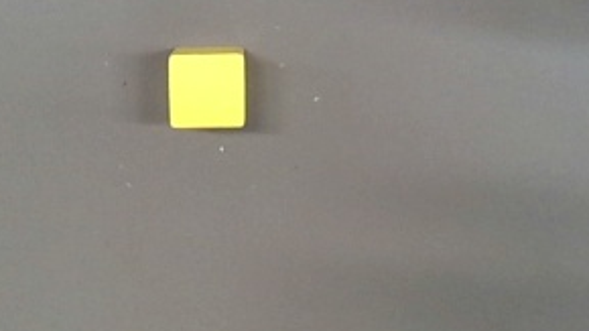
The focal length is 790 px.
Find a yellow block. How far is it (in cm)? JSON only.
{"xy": [208, 76], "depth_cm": 52.2}
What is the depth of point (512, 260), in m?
0.595
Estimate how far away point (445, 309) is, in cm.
60.1
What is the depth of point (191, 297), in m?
0.596
